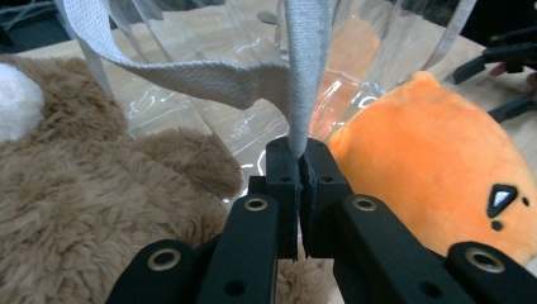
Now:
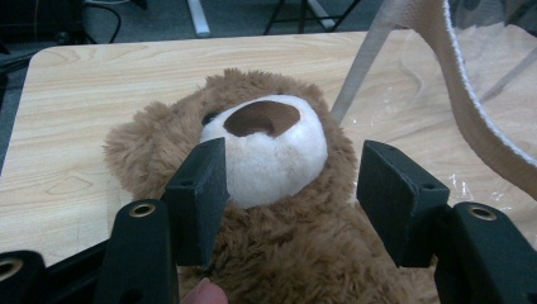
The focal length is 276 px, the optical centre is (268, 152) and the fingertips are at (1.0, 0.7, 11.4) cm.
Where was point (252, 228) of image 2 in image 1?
out of view
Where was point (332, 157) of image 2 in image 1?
[61, 104]
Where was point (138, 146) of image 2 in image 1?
out of view
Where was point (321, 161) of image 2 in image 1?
[24, 105]
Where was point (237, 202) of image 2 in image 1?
out of view
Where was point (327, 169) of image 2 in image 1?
[51, 112]
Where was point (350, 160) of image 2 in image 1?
[97, 106]
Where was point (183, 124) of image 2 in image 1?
out of view
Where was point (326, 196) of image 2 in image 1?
[50, 133]
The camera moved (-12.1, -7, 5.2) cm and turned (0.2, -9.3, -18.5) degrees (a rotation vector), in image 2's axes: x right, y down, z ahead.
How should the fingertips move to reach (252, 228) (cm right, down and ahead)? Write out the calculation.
Same point in image 1: out of view, so can't triangulate
Depth by eye ≈ 12.1 cm
Right of the camera = (x − centre x) × depth ÷ focal length = (252 − 268) × 12.1 ÷ 276 = -0.7 cm
Down from the camera = (y − centre y) × depth ÷ focal length = (228 − 152) × 12.1 ÷ 276 = 3.3 cm
From the fingertips = (right, down, depth) − fingertips = (-0.7, 3.3, 12.1) − (1.0, 0.7, 11.4) = (-1.7, 2.6, 0.7) cm
Would the fingertips close on that exact spot? no
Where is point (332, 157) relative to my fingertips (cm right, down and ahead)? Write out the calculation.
Same point in image 1: (61, 104)
Lens distortion: small
With the camera's turn undone = (61, 104) rotated by (-0.2, 9.3, 18.5) degrees = (146, 59)
Parallax in x = 146 − 332 = -186 px
Pixels from centre = 146 − 268 = -122 px
Depth = (focal length × move right − pixels from centre × move ahead) ÷ parallax = (276 × (-12.1) − (-122) × 5.2) ÷ (-186) = (-3339.6 − (-634.4)) ÷ (-186) = -2705.2 ÷ (-186) = 14.5 cm
Right of the camera = (x − centre x) × depth ÷ focal length = (332 − 268) × 14.5 ÷ 276 = 3.4 cm
Down from the camera = (y − centre y) × depth ÷ focal length = (157 − 152) × 14.5 ÷ 276 = 0.3 cm
From the fingertips = (right, down, depth) − fingertips = (3.4, 0.3, 14.5) − (1.0, 0.7, 11.4) = (2.4, -0.4, 3.1) cm
Would the fingertips close on that exact spot? no
